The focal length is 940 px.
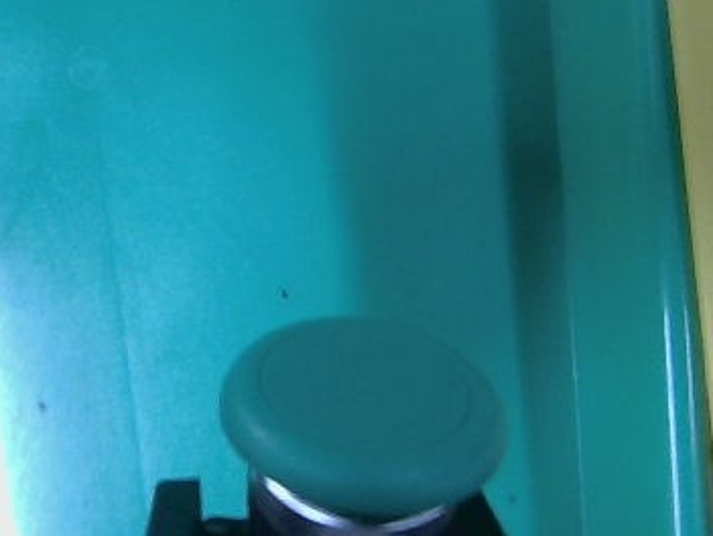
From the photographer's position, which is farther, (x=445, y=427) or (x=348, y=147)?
(x=348, y=147)

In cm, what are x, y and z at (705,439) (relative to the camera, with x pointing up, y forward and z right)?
(-3.6, 21.2, 7.3)

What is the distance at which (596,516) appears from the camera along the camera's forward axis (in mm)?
234

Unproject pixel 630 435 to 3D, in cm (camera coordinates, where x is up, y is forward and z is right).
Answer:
(-3.7, 22.0, 6.0)

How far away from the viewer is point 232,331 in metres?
0.23

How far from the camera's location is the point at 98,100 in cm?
21.1

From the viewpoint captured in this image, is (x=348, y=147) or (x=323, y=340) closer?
(x=323, y=340)

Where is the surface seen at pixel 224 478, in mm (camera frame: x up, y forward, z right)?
(-51, 232, -32)

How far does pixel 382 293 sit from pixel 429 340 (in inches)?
2.99

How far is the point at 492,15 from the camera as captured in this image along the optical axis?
0.21m

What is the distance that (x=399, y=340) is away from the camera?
0.15 metres

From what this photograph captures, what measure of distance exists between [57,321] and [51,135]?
45 millimetres

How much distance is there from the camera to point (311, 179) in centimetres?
21.9

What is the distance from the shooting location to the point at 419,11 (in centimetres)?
21.3

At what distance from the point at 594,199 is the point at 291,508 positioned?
0.12m

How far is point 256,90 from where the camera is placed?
21.4 cm

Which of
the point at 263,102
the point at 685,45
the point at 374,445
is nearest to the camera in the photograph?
the point at 374,445

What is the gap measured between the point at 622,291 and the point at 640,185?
0.02m

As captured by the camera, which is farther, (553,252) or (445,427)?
(553,252)

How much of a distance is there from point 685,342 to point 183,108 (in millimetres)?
120

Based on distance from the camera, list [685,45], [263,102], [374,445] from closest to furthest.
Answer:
1. [374,445]
2. [685,45]
3. [263,102]

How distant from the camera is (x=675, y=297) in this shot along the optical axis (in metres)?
0.21
